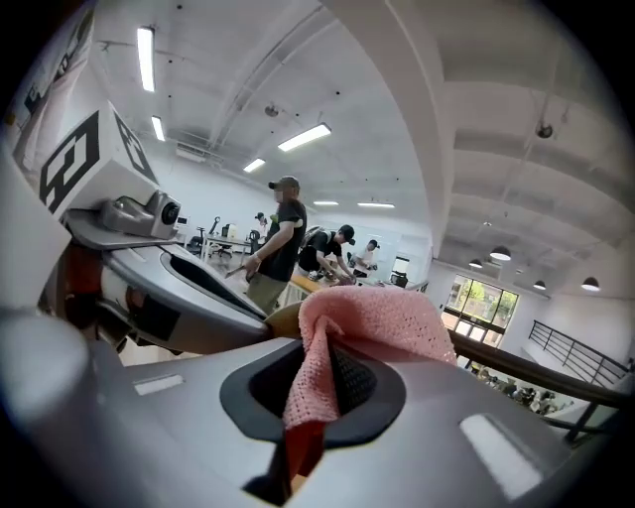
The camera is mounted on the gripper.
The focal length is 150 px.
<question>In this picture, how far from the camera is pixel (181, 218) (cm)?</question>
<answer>370.6 cm from the camera.</answer>
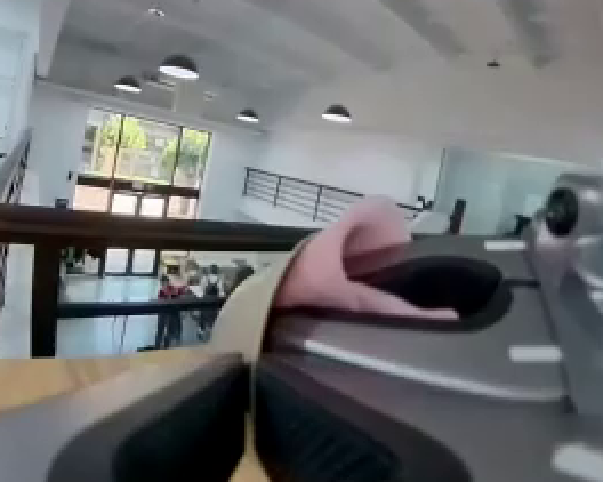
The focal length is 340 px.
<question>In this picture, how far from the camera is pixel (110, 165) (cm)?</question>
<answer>667.3 cm from the camera.</answer>
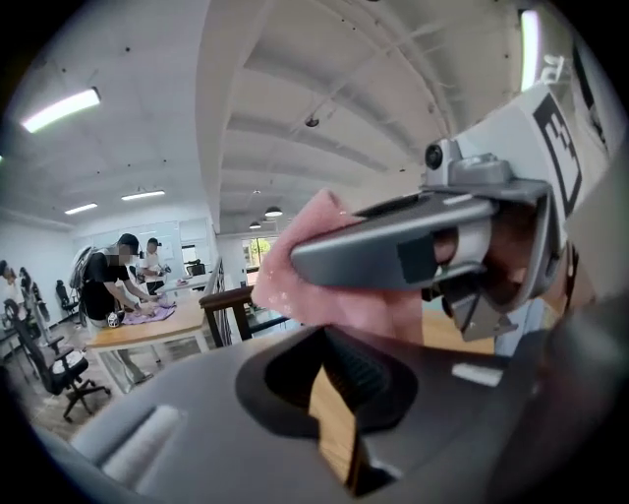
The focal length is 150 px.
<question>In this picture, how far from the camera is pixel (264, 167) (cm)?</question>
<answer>438.1 cm from the camera.</answer>
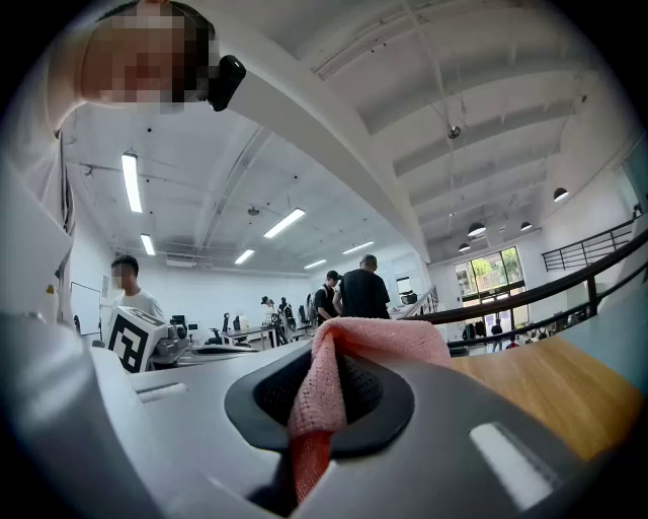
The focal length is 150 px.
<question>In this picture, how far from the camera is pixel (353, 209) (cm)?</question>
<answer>479.1 cm from the camera.</answer>
